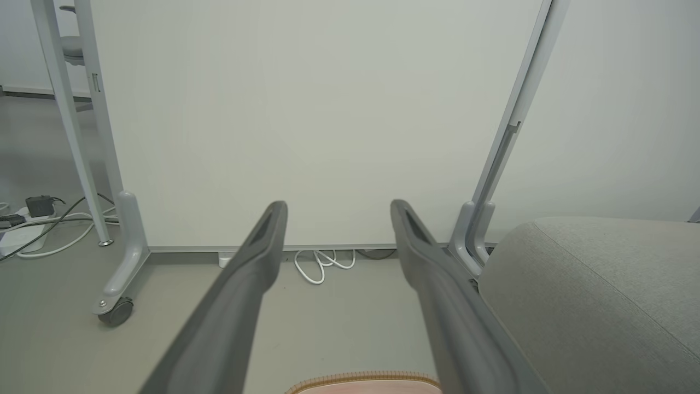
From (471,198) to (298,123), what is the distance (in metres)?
0.587

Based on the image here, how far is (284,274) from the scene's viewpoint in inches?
31.53

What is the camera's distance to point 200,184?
2.186 feet

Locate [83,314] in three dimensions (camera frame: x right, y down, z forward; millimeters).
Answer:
(-629, 297, 592)

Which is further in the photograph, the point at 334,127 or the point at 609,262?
the point at 334,127

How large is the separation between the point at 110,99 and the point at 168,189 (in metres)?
0.227

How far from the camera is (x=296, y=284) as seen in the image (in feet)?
2.534

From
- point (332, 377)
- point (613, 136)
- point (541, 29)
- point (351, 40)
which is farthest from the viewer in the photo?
point (613, 136)

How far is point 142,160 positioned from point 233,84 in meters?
0.286

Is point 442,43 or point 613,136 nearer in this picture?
point 442,43

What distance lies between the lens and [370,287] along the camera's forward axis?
802 mm

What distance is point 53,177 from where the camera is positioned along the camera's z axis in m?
1.079

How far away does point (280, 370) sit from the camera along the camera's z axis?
555 mm

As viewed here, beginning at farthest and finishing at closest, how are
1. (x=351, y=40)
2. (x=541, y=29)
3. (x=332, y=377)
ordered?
(x=541, y=29) → (x=351, y=40) → (x=332, y=377)

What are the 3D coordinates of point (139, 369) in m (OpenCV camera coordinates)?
(-0.424, 0.364, 0.510)

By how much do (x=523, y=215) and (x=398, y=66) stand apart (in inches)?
27.56

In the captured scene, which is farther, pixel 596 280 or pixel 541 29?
pixel 541 29

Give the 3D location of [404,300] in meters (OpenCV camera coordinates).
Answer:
(0.159, 0.324, 0.770)

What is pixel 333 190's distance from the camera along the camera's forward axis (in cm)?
74.6

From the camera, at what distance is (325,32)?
56.8cm

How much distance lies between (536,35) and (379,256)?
776 millimetres

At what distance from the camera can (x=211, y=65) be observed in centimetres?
55.6

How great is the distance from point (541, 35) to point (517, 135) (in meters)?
0.263
